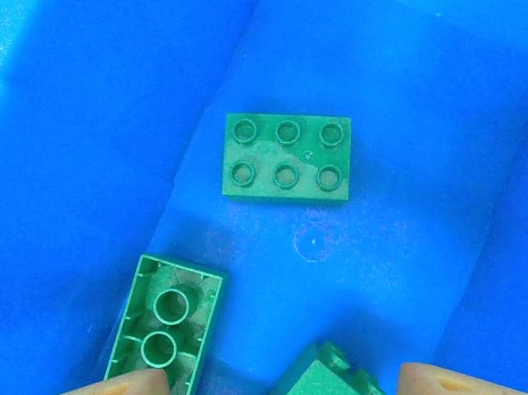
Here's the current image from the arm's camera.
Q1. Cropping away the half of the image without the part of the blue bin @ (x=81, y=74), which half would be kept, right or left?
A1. left

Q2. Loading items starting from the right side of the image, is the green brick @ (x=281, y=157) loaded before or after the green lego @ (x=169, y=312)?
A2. before

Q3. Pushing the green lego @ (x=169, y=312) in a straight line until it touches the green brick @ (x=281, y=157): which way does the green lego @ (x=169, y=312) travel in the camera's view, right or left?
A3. right

